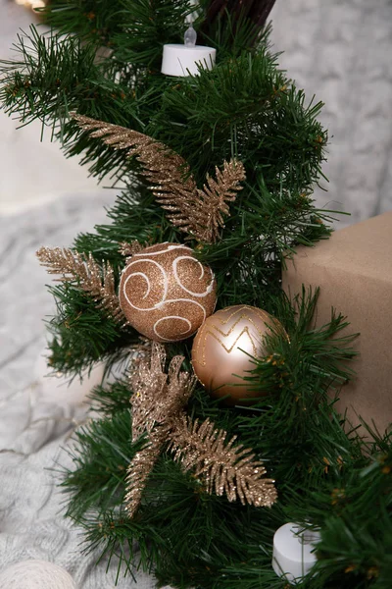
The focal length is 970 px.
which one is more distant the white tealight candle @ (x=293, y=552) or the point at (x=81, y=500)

point at (x=81, y=500)

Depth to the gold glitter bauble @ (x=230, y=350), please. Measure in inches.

23.4

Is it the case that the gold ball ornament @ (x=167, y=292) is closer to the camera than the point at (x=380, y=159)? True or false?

true

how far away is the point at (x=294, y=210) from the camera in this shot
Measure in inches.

24.0

